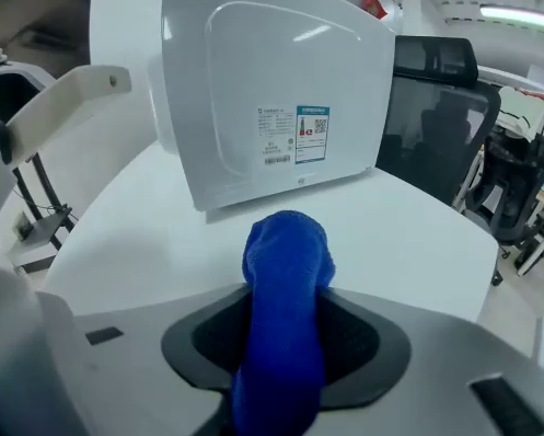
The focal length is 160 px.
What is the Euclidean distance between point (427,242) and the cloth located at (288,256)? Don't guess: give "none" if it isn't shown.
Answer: 178 millimetres
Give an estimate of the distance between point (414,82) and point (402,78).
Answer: 51 millimetres
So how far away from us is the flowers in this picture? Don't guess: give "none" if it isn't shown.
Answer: none
